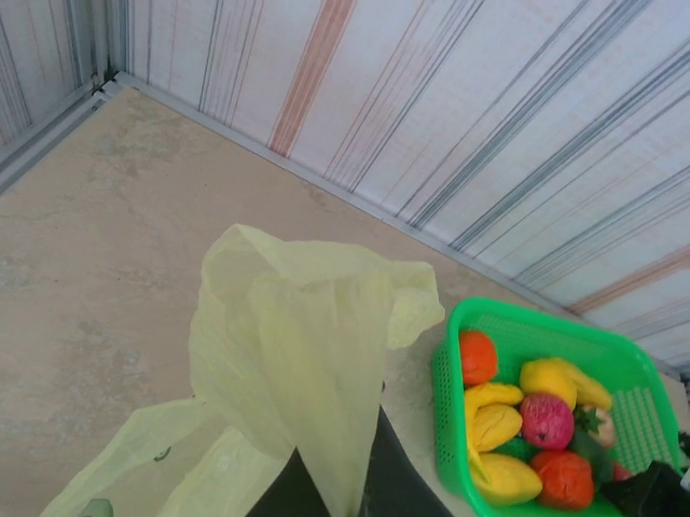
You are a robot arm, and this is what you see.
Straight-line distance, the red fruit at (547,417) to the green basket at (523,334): 12 centimeters.
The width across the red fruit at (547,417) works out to 7 centimeters.
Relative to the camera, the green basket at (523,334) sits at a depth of 62 centimeters.
